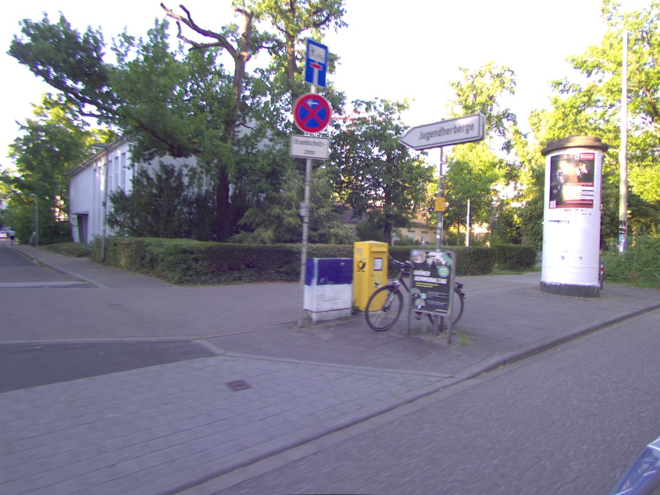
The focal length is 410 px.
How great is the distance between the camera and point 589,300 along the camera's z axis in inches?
400

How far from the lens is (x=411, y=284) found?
6145 millimetres

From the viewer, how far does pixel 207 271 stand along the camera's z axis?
10806 mm

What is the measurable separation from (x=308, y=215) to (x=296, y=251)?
19.4 ft

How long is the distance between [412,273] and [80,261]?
17.6 meters

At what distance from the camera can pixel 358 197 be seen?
88.3 ft

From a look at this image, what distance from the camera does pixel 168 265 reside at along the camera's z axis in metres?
11.3

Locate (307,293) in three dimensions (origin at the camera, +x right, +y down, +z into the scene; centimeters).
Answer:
(-37, 73, 674)

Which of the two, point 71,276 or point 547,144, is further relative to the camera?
point 71,276

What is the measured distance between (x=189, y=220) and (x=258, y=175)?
14.0ft

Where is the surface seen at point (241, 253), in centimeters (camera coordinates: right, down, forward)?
(-239, 17, 1108)

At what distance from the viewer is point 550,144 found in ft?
37.6

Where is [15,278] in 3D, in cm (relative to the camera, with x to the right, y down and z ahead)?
(-922, 87, 1204)

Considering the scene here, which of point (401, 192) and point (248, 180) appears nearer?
point (248, 180)

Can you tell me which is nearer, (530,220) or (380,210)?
(380,210)

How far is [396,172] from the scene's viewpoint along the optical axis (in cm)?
2484

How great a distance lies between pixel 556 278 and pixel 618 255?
816 cm

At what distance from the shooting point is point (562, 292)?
439 inches

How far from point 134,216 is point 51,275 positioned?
19.2 feet

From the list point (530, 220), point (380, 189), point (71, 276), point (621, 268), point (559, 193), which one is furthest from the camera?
point (530, 220)

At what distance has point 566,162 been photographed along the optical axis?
36.5ft

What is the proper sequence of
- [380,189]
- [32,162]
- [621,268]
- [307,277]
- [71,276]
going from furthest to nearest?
[32,162], [380,189], [621,268], [71,276], [307,277]

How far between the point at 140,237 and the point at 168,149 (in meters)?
3.31
